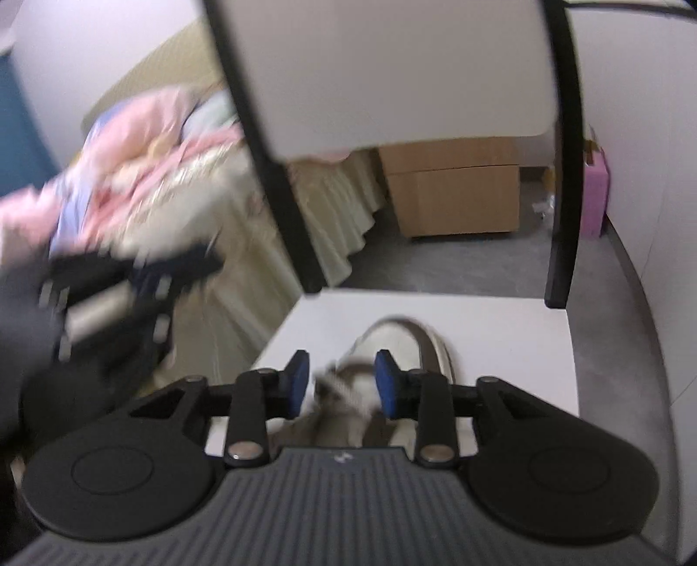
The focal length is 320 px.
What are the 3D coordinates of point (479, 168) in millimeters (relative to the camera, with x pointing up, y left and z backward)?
(323, -391, -833)

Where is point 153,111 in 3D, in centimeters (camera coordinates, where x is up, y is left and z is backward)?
(54.4, 60.7, -80.4)

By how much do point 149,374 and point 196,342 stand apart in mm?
377

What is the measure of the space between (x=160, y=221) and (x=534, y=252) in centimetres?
101.6

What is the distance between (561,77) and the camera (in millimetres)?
173

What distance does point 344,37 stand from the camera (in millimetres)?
230

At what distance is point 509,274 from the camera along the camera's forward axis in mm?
887

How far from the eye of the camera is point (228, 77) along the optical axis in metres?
0.285

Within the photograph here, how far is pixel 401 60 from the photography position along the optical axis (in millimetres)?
227

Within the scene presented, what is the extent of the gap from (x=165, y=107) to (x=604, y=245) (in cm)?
151.6

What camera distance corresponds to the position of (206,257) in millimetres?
167

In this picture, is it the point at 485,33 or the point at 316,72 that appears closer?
the point at 485,33

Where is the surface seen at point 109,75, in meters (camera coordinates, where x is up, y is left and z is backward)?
(1.247, 1.422, -1.275)

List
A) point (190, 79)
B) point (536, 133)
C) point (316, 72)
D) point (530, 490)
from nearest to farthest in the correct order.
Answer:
point (530, 490)
point (536, 133)
point (316, 72)
point (190, 79)

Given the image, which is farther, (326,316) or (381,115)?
(326,316)

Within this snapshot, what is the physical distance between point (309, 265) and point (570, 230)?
0.318m

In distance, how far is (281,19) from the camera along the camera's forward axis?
23.4cm

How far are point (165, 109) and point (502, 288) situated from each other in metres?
1.181

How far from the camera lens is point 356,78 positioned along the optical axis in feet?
0.829

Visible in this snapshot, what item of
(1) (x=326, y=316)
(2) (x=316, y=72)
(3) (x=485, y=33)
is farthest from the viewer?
(1) (x=326, y=316)

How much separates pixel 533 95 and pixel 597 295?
79.4 centimetres

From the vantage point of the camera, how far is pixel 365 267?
1.099 meters

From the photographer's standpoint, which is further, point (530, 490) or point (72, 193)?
point (72, 193)
